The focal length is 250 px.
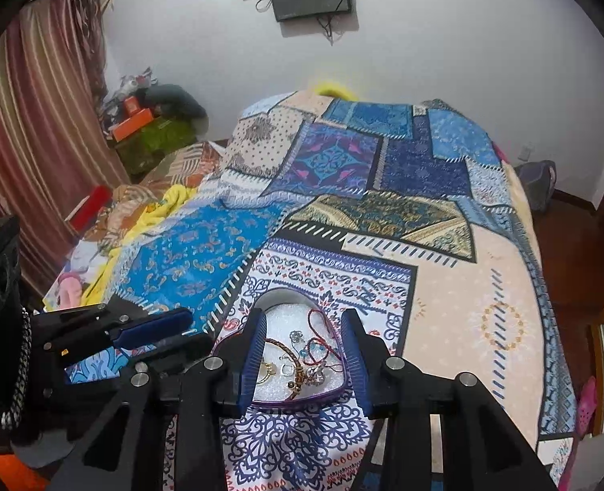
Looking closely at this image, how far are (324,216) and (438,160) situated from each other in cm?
37.7

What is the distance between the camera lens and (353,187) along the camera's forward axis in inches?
17.29

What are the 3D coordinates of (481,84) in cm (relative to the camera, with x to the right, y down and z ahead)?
(94.6, -86.2, 84.4)

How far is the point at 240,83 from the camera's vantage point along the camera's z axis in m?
1.288

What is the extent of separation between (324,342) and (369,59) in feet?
4.496

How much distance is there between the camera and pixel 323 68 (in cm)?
110.8

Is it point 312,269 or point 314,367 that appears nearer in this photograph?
point 314,367

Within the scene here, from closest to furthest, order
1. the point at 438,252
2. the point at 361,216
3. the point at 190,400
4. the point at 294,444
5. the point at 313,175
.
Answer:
1. the point at 190,400
2. the point at 294,444
3. the point at 438,252
4. the point at 361,216
5. the point at 313,175

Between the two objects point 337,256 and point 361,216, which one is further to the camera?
point 361,216

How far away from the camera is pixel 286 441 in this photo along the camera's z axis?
141 millimetres

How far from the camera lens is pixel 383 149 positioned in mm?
528

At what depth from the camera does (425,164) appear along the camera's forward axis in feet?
1.606

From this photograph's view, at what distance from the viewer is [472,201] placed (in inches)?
14.59

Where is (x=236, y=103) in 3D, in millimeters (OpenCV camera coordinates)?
(-429, -937, 1405)

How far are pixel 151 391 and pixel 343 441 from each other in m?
0.144

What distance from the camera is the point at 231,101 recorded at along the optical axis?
1.399 meters

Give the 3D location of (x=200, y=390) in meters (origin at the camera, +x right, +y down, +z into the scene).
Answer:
(-0.032, 0.045, 0.064)

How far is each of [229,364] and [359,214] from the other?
0.264 metres

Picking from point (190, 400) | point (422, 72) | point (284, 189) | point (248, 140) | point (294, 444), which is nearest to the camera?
point (190, 400)

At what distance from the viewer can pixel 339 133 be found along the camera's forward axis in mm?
556

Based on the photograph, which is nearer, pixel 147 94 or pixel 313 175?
pixel 313 175

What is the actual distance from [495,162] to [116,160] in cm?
211.6

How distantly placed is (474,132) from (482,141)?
3.4 centimetres
